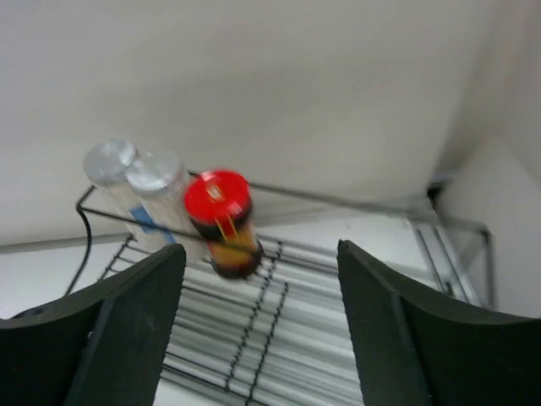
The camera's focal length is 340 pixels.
check: width of the red-capped jar at pixel (216, 196) < 4 centimetres? (yes/no) -> no
What's the distance from my viewpoint to the white-lidded jar at pixel (156, 177)? -> roughly 32.1 centimetres
Estimate the camera's range to the red-capped jar at pixel (216, 196). -> roughly 31.9 centimetres
